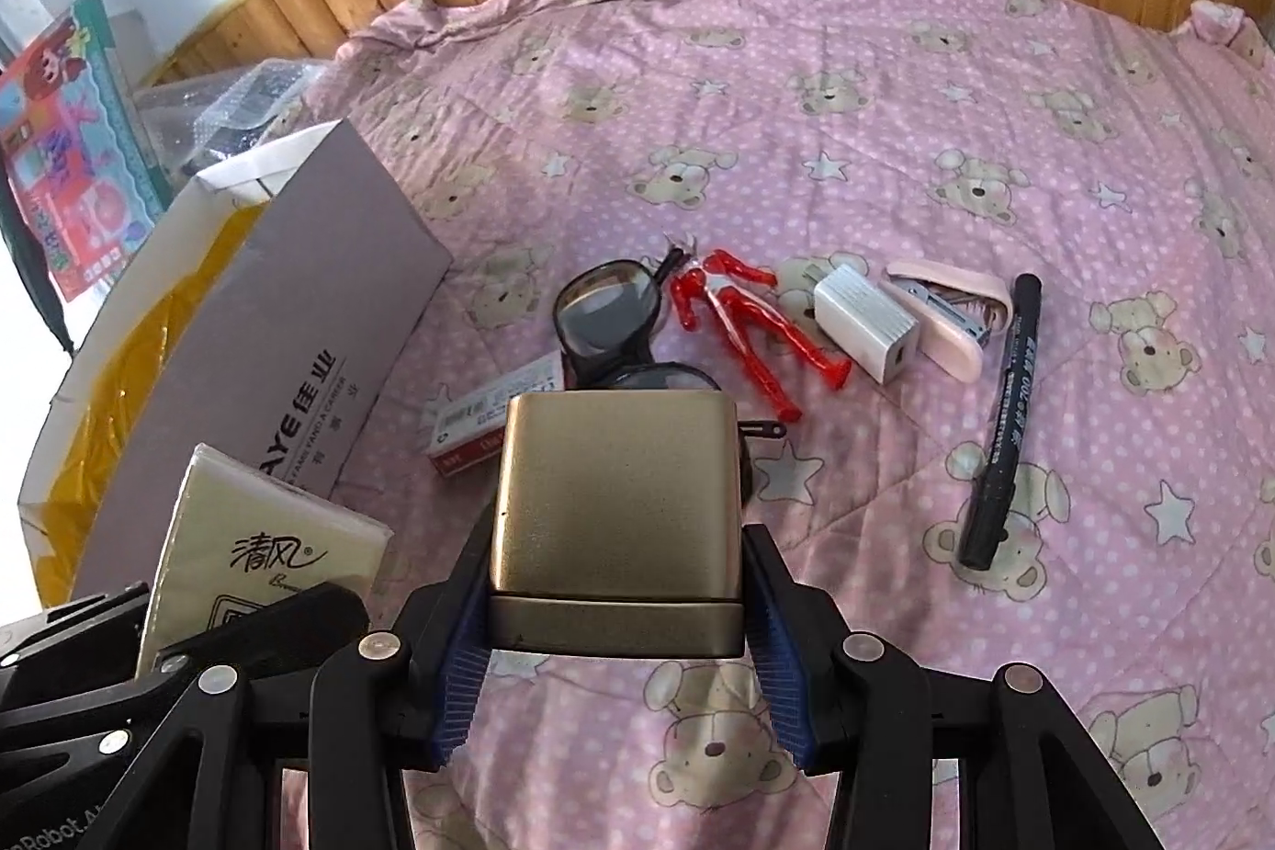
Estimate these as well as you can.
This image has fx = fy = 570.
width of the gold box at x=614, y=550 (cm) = 5
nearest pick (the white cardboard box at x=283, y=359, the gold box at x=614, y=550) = gold box
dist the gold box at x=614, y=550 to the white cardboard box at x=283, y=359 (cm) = 22
